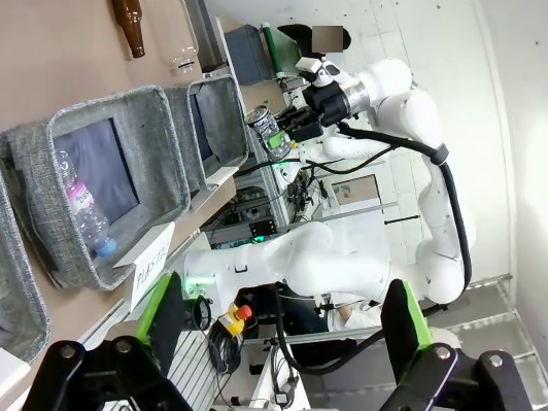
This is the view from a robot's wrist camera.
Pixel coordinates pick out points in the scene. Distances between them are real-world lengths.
The direct distance between pixel x=96, y=135 and pixel x=42, y=126 works out to 22.4 centimeters.
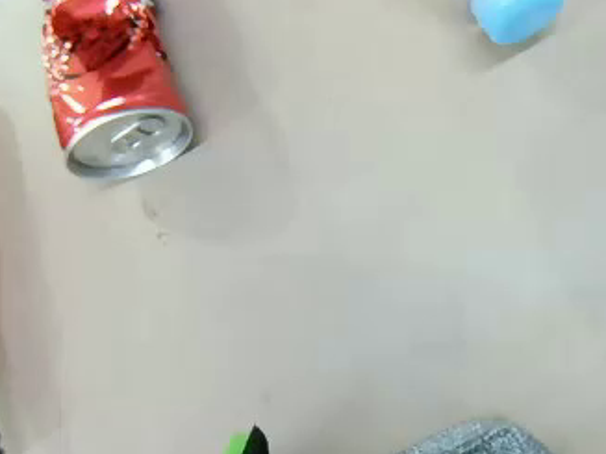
The direct distance between the dented red can at x=102, y=41 and pixel x=215, y=362 works out to 13.4 centimeters.
